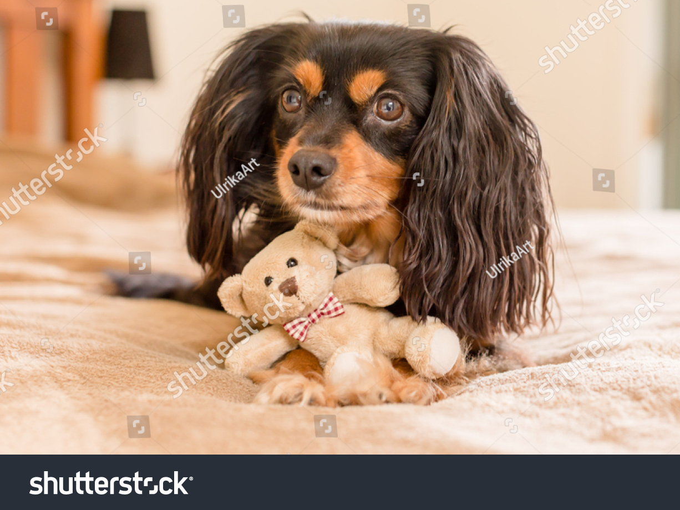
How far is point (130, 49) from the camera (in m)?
2.143
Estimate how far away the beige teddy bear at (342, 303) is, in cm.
78.2
